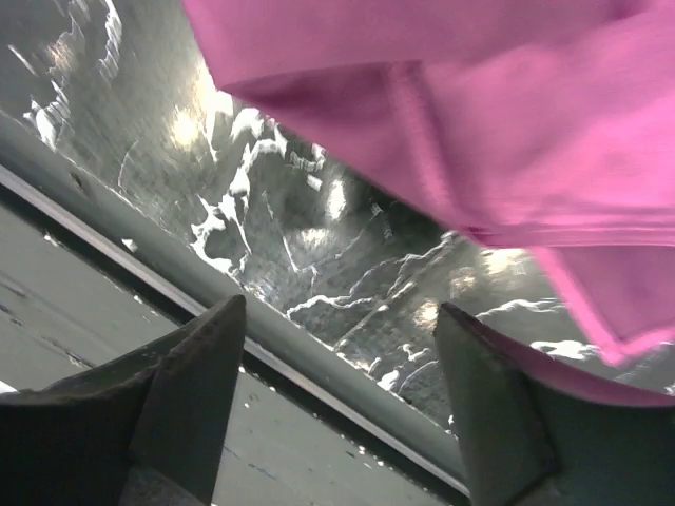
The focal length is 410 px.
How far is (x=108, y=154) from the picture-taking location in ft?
0.563

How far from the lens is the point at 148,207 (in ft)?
0.593

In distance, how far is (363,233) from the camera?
17.2 cm

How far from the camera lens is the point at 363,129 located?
0.148 meters

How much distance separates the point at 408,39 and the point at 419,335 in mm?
124

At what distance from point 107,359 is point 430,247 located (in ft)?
0.611

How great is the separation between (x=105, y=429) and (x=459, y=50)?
14.1cm

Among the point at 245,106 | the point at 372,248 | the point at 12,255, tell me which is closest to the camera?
the point at 245,106

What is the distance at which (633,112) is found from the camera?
13.7 cm

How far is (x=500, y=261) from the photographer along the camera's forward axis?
17.0 cm

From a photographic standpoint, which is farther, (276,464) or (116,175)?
(276,464)

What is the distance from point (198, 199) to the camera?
0.577 ft

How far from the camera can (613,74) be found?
0.434ft

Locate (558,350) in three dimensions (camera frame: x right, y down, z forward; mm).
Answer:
(98, 42, 186)

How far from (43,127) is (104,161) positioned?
0.028 m

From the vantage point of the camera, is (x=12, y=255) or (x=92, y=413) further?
(x=12, y=255)

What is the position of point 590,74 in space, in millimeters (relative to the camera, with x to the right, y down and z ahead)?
(81, -60, 133)

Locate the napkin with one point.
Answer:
[496, 116]
